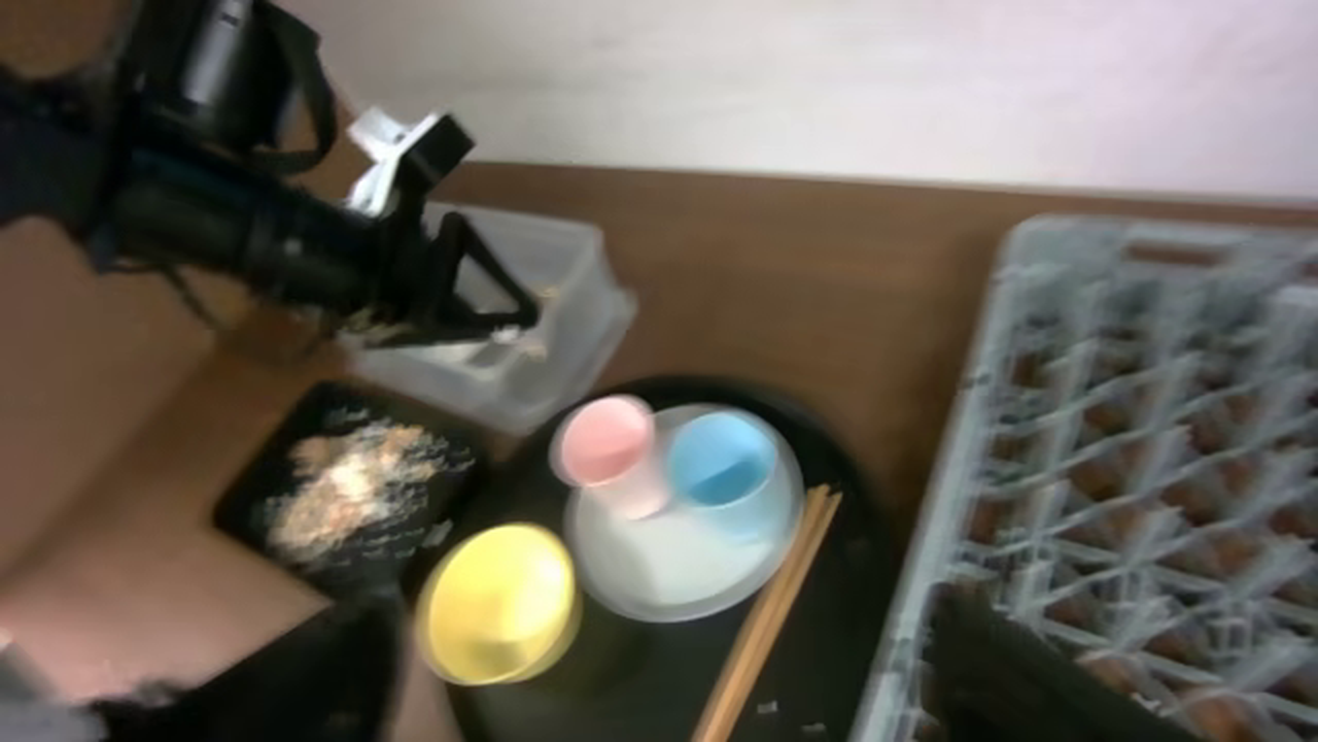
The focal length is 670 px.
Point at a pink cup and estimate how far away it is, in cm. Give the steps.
Position in the image: (606, 460)
Opposite edges: (595, 402), (618, 515)
Size in pixels = √((618 - 595)² + (515 - 402)²) = 115 px
Actual size ≈ 9.0 cm
Distance from the camera = focal length · actual size / size in pixels = 670 · 9.0 / 115 = 52.4 cm
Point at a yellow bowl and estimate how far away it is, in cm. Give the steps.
Position in the image: (501, 600)
Opposite edges: (416, 619), (577, 592)
Size in pixels = √((577 - 416)² + (619 - 592)²) = 163 px
Actual size ≈ 12.8 cm
Distance from the camera = focal length · actual size / size in pixels = 670 · 12.8 / 163 = 52.6 cm
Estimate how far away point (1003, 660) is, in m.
0.072
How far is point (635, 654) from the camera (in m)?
0.491
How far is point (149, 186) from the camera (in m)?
0.277
